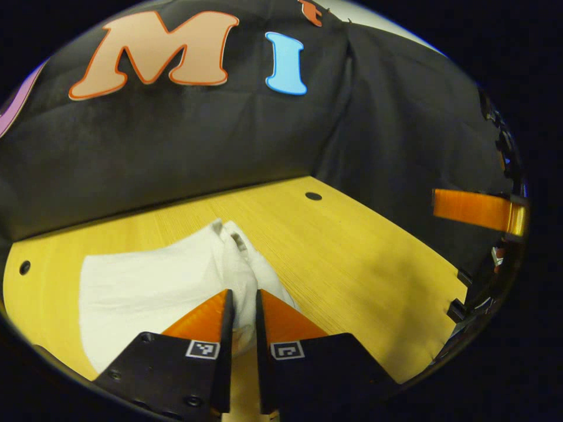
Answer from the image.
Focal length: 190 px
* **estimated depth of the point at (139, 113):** 24.2 centimeters.
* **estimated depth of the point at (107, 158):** 24.7 centimeters.
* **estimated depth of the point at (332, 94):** 52.6 centimeters.
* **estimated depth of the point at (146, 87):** 21.4 centimeters.
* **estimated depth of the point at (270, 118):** 45.4 centimeters.
